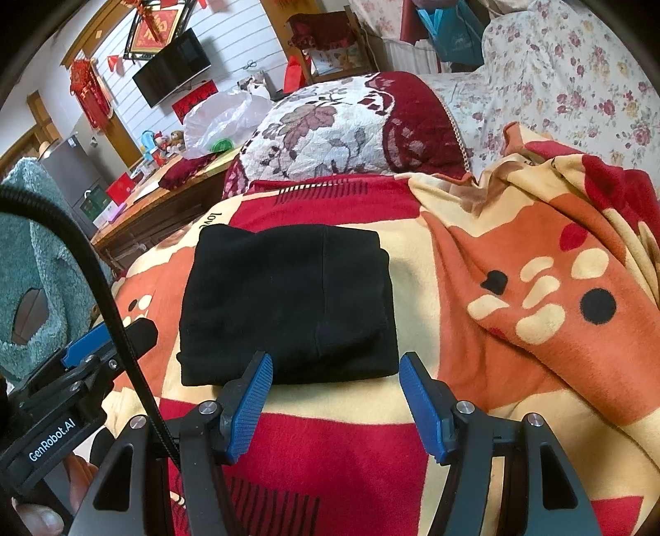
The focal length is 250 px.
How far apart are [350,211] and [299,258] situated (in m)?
0.160

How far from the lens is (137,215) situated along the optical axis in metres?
0.806

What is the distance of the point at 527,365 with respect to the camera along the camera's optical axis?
0.148m

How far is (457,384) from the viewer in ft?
0.610

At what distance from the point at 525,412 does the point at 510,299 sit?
3.80 inches

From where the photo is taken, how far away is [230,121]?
24.80 inches

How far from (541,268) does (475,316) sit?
0.077m

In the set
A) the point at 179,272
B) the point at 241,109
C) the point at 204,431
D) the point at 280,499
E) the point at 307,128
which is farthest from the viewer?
the point at 241,109

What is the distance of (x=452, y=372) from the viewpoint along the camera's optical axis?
0.633 ft

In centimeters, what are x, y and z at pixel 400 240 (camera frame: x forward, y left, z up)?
(27.4, -7.7, 5.9)

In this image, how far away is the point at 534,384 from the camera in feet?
0.455

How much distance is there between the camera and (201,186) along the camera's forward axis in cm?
72.0

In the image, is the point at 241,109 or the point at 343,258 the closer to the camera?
the point at 343,258

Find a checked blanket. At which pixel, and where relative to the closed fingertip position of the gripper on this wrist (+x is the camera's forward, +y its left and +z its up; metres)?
[516,330], offset (0.012, -0.127, 0.010)

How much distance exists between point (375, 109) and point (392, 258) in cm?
33.5

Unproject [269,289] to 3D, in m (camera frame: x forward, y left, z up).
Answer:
(0.214, 0.053, 0.002)

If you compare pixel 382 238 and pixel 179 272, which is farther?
pixel 179 272

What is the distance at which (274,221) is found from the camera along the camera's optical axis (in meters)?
0.372

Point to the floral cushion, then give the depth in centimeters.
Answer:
(330,124), 40.5 centimeters
